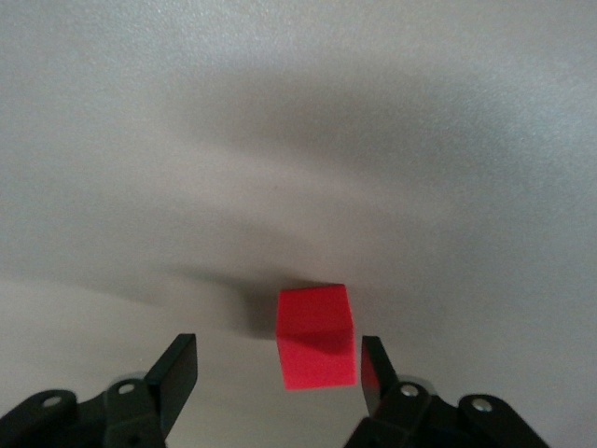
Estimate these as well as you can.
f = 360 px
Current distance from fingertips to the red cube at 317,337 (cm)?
2.7 centimeters
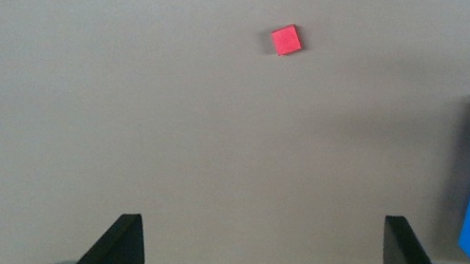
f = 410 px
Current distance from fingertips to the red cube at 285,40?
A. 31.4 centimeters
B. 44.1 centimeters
B. 44.1 centimeters
